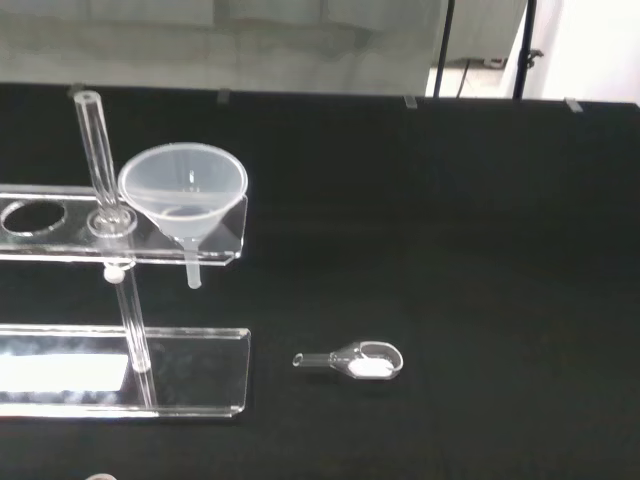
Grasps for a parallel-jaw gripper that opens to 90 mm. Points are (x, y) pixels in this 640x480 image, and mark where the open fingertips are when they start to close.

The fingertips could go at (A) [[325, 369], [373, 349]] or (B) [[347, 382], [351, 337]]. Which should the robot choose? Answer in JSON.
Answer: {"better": "B", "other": "finger_hits_object"}

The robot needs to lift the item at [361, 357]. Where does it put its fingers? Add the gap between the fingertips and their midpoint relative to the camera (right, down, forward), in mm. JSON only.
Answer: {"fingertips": [[321, 352], [411, 368]], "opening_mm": 89, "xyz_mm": [42, 118, 600]}

